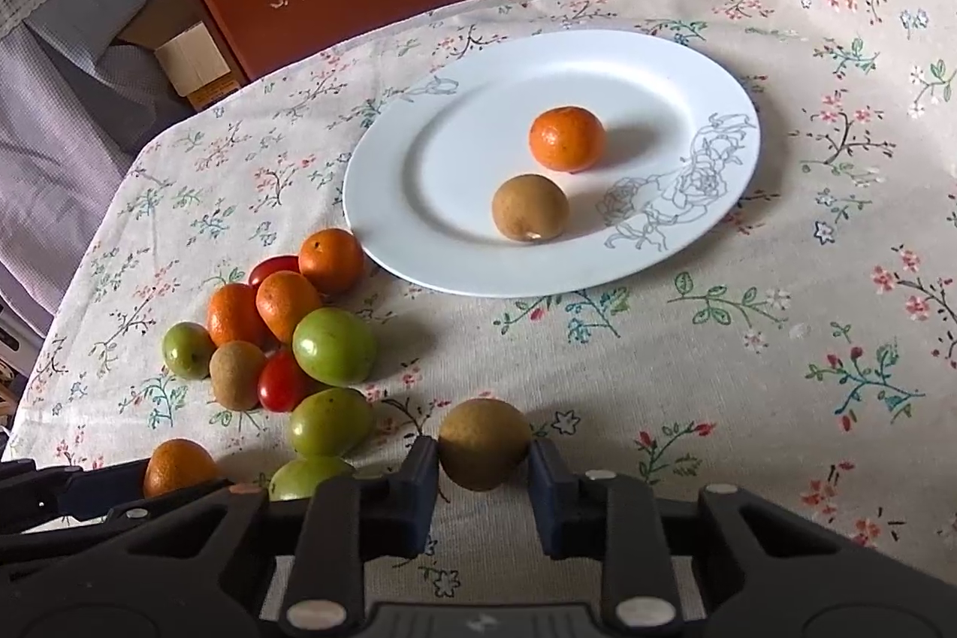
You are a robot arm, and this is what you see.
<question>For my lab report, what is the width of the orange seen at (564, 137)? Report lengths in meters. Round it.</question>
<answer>0.03</answer>
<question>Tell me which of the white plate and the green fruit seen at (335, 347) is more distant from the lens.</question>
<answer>white plate</answer>
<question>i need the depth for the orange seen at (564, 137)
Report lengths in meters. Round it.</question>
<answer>0.23</answer>
